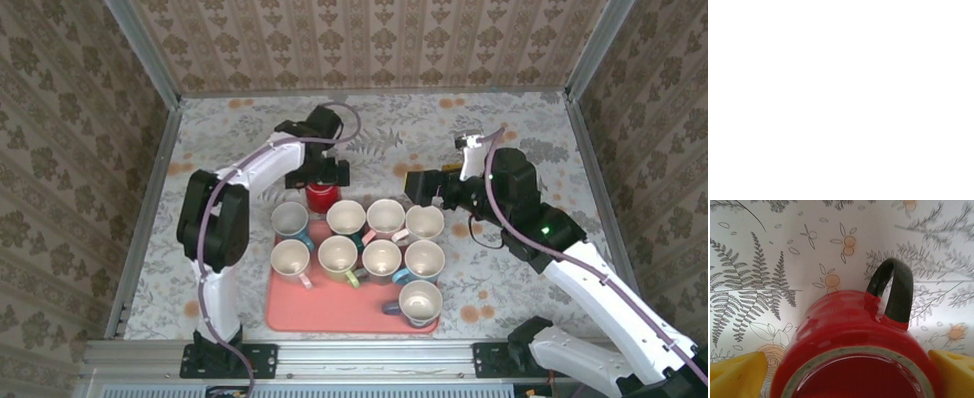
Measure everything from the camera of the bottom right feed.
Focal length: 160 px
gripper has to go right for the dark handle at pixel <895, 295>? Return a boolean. true
